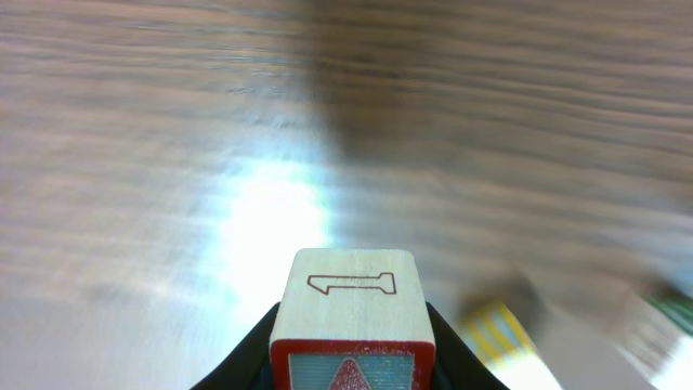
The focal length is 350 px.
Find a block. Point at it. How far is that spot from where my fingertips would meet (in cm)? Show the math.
Where the fingertips would meet: at (345, 320), depth ≈ 9.5 cm
Block: at (352, 342), depth ≈ 6.4 cm
Forward = object depth − fingertip depth = 6.4 − 9.5 = -3.1 cm
Right of the fingertips ≈ 0.2 cm
Down from the fingertips ≈ -0.7 cm
Straight-line distance = √(forward² + right² + down²) = √((-3.1)² + 0.2² + (-0.7)²) = 3.2 cm
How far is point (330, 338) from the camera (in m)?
0.06
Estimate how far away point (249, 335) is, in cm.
7.4
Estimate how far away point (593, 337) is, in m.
0.19
